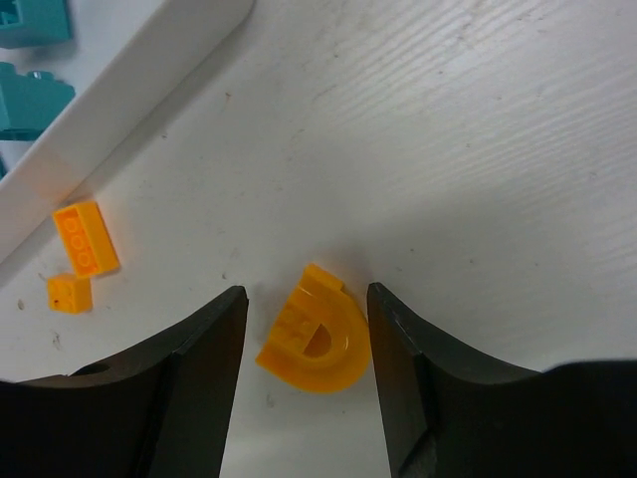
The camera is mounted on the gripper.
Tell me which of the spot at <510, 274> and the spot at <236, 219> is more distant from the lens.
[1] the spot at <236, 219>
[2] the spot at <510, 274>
[1] the spot at <236, 219>
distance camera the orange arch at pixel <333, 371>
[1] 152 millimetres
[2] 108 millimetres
[1] 152 millimetres
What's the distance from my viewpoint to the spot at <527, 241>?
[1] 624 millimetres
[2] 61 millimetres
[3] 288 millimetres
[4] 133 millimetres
[4] 133 millimetres
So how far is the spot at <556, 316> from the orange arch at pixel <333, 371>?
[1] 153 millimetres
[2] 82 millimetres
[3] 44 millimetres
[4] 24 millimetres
[2] 82 millimetres
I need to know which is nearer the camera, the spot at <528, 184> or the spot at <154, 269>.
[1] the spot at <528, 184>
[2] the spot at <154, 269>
[1] the spot at <528, 184>
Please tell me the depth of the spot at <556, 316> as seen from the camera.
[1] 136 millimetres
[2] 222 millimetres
[1] 136 millimetres
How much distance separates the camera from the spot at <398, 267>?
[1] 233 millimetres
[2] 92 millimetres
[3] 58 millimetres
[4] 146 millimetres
[4] 146 millimetres
